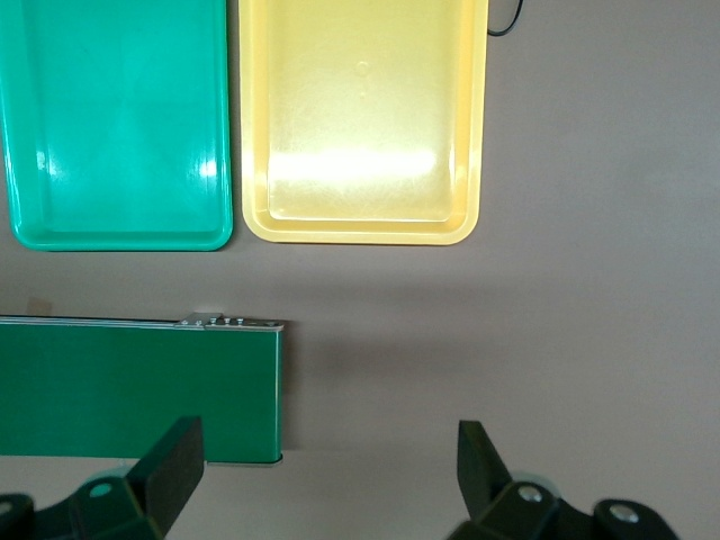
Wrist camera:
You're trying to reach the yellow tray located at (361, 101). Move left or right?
It's right for the yellow tray located at (361, 101).
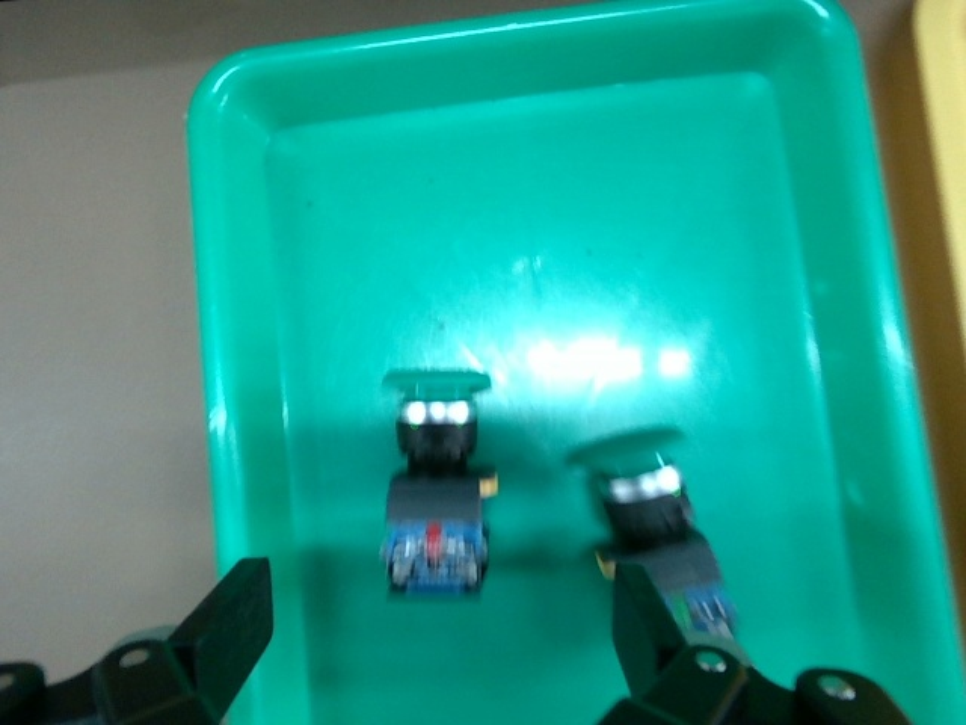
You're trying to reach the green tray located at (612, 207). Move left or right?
It's right for the green tray located at (612, 207).
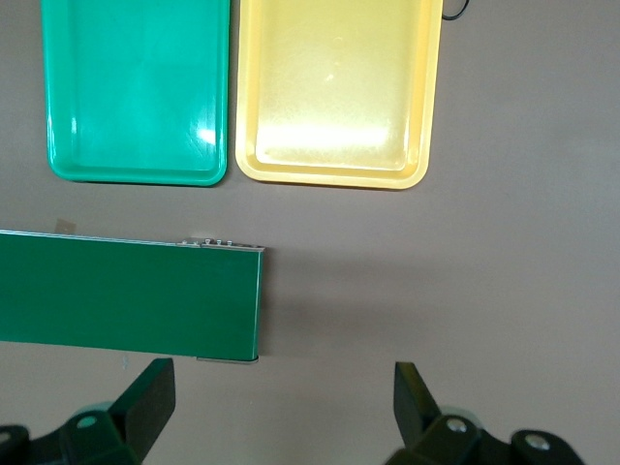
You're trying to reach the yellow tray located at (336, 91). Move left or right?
It's right for the yellow tray located at (336, 91).
